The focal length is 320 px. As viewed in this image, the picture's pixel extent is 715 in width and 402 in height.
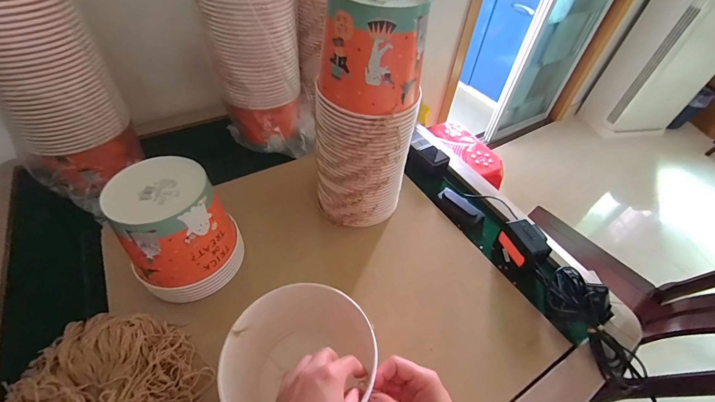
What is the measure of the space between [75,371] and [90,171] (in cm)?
35.3

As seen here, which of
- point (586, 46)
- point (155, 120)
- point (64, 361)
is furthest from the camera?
point (586, 46)

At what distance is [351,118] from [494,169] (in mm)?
733

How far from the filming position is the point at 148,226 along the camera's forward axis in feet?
1.31

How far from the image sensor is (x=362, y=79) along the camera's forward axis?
0.41 metres

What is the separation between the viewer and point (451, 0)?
1.19 m

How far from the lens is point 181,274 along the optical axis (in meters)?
0.47

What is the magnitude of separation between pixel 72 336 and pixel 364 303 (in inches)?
15.93

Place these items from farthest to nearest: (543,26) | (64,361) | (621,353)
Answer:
1. (543,26)
2. (621,353)
3. (64,361)

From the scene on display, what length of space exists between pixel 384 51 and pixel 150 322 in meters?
0.48

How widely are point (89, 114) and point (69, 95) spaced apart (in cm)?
3.6

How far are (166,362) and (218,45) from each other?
51.0 cm

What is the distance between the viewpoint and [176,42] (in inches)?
28.94

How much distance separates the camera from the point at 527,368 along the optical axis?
0.49 meters

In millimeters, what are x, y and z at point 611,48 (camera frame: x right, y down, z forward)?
(1668, -1000, 2117)

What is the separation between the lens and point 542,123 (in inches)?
96.03

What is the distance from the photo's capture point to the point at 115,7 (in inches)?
25.49

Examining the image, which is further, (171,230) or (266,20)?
(266,20)

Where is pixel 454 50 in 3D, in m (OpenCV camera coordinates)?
(0.395, -0.615, 1.319)

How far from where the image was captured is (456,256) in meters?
0.59

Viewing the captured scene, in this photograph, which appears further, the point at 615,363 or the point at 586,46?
the point at 586,46

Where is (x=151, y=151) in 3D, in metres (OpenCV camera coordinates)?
(-0.495, -0.118, 0.773)

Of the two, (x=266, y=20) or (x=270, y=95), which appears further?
(x=270, y=95)
